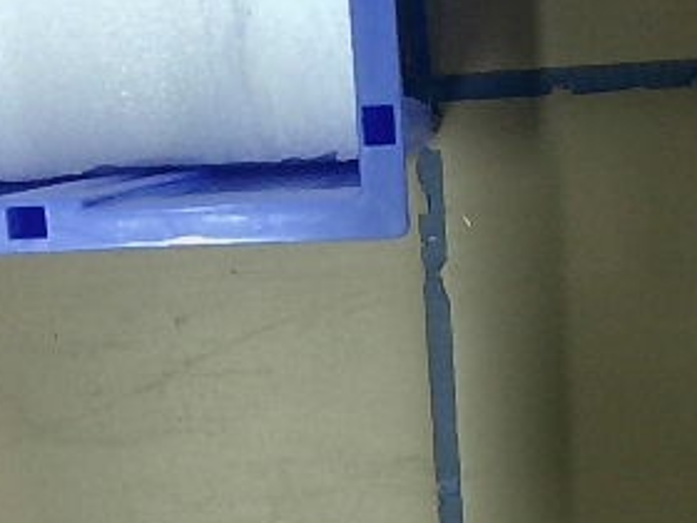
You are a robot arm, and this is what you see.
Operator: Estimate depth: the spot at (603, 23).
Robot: around 43.1 centimeters
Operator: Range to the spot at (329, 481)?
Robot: around 46.6 centimeters
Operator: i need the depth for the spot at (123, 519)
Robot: around 47.8 centimeters
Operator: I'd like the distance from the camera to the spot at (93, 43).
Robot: around 42.2 centimeters
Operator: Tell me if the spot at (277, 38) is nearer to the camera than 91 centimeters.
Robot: yes
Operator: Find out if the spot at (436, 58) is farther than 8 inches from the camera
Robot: yes
